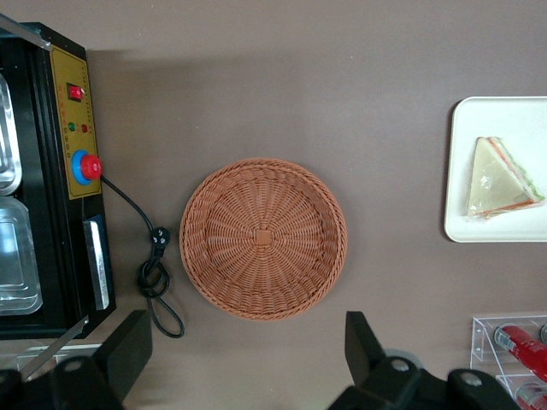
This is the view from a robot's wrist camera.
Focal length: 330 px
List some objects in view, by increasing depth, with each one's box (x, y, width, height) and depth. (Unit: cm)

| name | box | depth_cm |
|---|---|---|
| clear plastic container | [0, 74, 22, 122] | 49.3 |
| black electric machine | [0, 23, 115, 316] | 50.7 |
| clear plastic container | [0, 197, 42, 119] | 53.7 |
| wrapped sandwich | [467, 137, 78, 82] | 57.3 |
| white rectangular tray | [444, 97, 103, 146] | 59.5 |
| round wicker basket | [179, 158, 168, 162] | 61.9 |
| clear plastic container | [0, 341, 101, 39] | 65.9 |
| clear acrylic rack | [470, 315, 77, 83] | 66.8 |

